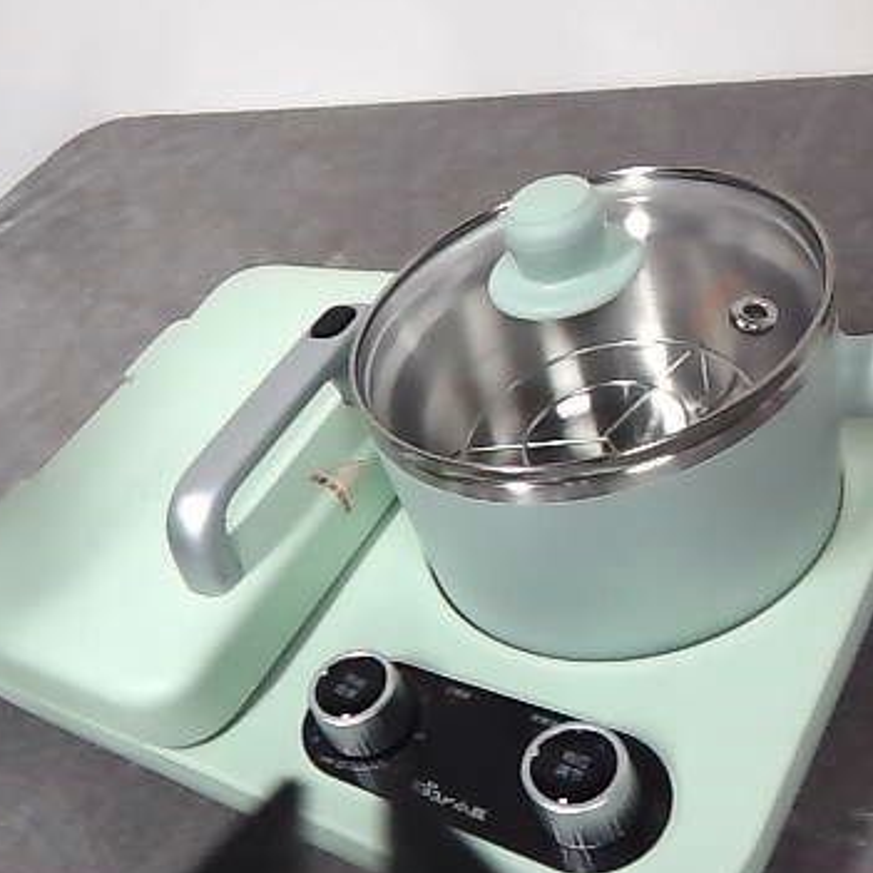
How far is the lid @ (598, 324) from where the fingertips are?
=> 264 mm in a straight line.
